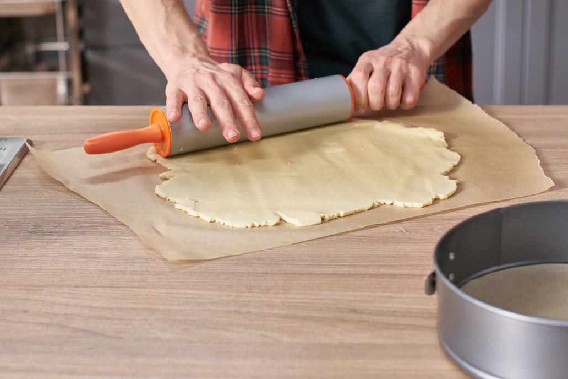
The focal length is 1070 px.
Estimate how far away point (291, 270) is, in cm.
122.7
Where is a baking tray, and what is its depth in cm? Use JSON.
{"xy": [20, 5], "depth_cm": 340.0}
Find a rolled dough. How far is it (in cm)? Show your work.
Position in the image: (311, 174)
Edge pixels: (157, 189), (459, 157)
Apparent span = √((459 − 157)² + (189 − 157)²) = 304 px
True span ≈ 41.3 cm
Distance = focal length × true span / apparent span = 1070 × 41.3 / 304 = 145.4 cm
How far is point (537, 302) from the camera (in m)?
1.11
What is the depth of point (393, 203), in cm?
137.2
